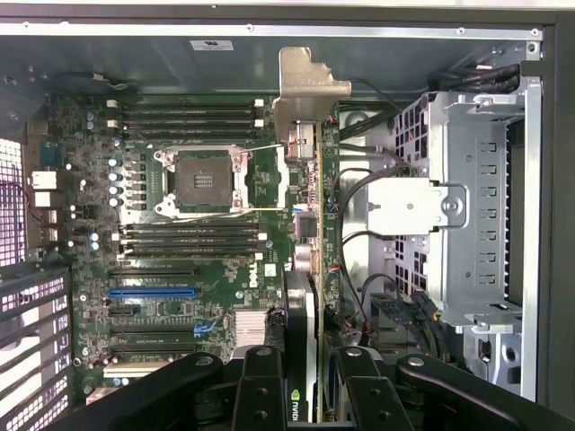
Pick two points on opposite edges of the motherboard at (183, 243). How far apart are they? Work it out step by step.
Actual size: about 28.9 cm
Edges: (59, 249), (334, 237)
Size in pixels = sqrt((334 - 59)^2 + (249 - 237)^2) = 275 px
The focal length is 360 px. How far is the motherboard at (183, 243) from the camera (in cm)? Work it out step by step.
Distance = focal length * actual size / size in pixels = 360 * 28.9 / 275 = 37.8 cm
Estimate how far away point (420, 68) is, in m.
0.30
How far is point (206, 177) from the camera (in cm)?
37.0
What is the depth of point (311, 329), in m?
0.13
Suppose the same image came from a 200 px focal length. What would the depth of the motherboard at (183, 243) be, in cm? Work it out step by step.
Distance = focal length * actual size / size in pixels = 200 * 28.9 / 275 = 21.0 cm
